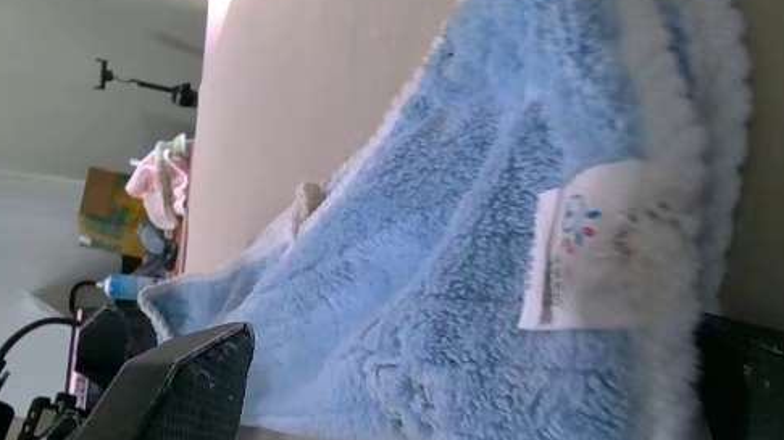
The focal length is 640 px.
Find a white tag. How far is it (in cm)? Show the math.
Position in the image: (576, 284)
Opposite edges: (578, 327), (582, 173)
Size in pixels = sqrt((582 - 578)^2 + (327 - 173)^2) = 154 px
Physical size: about 2.2 cm
Distance = focal length * physical size / size in pixels = 640 * 2.2 / 154 = 9.1 cm
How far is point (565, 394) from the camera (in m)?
0.084
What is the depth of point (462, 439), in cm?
10.1
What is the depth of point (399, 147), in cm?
15.4
